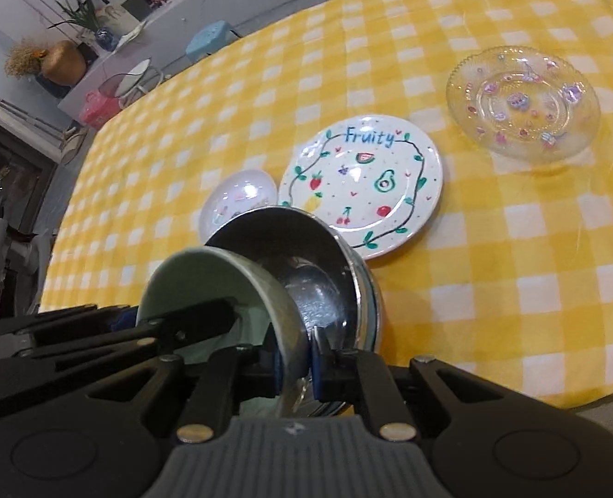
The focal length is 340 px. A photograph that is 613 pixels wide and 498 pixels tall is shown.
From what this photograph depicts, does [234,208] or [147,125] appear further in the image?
[147,125]

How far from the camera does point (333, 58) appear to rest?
0.383 metres

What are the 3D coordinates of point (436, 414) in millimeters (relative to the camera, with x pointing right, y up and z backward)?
(28, -35, -64)

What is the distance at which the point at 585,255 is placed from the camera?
0.184m

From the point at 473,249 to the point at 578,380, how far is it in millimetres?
122

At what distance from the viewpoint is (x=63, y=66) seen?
1630mm

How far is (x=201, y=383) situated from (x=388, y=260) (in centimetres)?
20.0

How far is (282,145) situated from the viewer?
358 mm

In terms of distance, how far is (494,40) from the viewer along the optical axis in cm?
28.6

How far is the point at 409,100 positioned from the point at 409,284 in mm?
184

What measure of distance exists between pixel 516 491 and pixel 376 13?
1.669 ft

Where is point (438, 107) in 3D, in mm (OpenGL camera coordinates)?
(124, 133, -288)

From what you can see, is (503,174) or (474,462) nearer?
(474,462)

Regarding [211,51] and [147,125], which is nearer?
[147,125]

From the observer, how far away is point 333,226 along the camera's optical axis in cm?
28.1

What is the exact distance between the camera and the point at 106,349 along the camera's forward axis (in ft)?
0.346

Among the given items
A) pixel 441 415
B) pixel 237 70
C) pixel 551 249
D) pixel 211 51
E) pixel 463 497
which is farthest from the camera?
pixel 211 51

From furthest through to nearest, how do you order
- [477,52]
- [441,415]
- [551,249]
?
[477,52] > [551,249] > [441,415]

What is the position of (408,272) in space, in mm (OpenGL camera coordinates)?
(74, -17, -244)

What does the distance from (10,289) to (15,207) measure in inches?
47.94

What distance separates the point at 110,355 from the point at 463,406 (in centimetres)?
10.7

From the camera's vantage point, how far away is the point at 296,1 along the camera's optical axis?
134.9 cm

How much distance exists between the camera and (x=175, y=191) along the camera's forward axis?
417 millimetres
